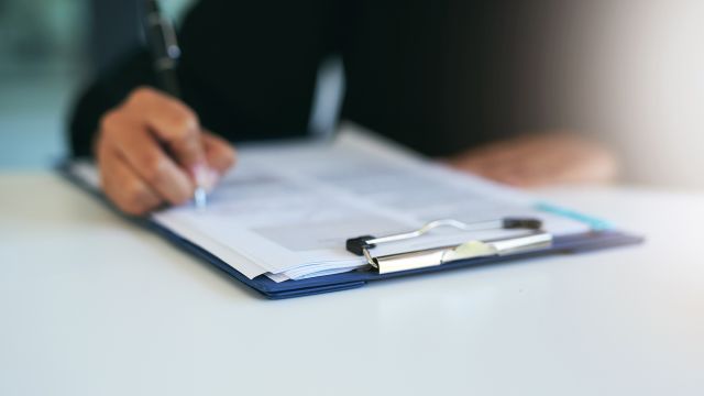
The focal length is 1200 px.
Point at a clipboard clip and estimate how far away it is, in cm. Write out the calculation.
Location: (452, 251)
Opposite edges: (349, 251), (549, 233)
Size in pixels = sqrt((549 - 349)^2 + (251 - 233)^2) = 201 px
Real size ≈ 9.2 cm
Depth = focal length * real size / size in pixels = 1200 * 9.2 / 201 = 54.9 cm
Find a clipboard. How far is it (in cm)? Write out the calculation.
Location: (374, 275)
Opposite edges: (57, 169), (642, 240)
Size in pixels = sqrt((642 - 57)^2 + (240 - 169)^2) = 589 px
Real size ≈ 27.9 cm
Depth = focal length * real size / size in pixels = 1200 * 27.9 / 589 = 56.8 cm
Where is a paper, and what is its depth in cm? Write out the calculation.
Location: (340, 206)
Opposite edges: (155, 216), (581, 222)
Size in pixels = sqrt((581 - 155)^2 + (222 - 216)^2) = 426 px
Real size ≈ 22.5 cm
Depth = focal length * real size / size in pixels = 1200 * 22.5 / 426 = 63.4 cm
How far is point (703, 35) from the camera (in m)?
0.817
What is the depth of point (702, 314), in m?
0.514
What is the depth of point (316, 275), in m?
0.526
